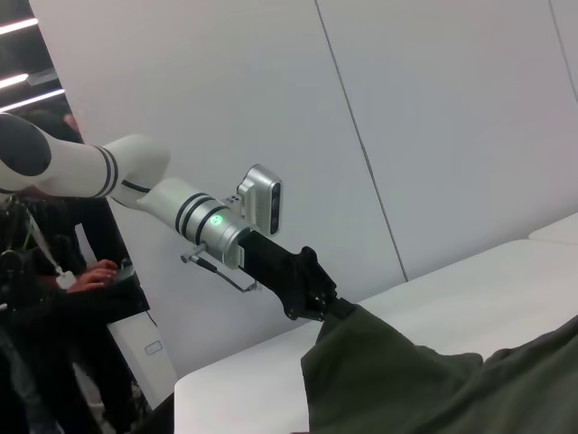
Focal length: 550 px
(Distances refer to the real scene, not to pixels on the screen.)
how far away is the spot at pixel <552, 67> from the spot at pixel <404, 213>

Straight line: 0.356 m.

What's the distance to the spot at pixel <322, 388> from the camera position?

Somewhere near 0.501 m.

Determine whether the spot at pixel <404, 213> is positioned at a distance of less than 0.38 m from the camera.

No.

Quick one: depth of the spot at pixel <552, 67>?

About 0.930 m from the camera.

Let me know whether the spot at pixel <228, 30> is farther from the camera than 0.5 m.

Yes.

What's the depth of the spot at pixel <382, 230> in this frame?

About 0.891 m from the camera.

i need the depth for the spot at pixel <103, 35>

About 0.811 m.

